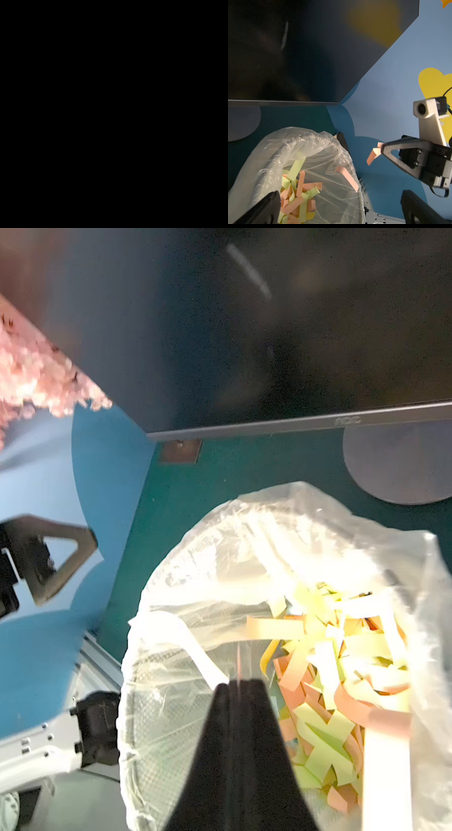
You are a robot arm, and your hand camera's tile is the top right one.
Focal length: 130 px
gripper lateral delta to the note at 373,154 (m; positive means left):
-0.055
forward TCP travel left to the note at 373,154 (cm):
11.0
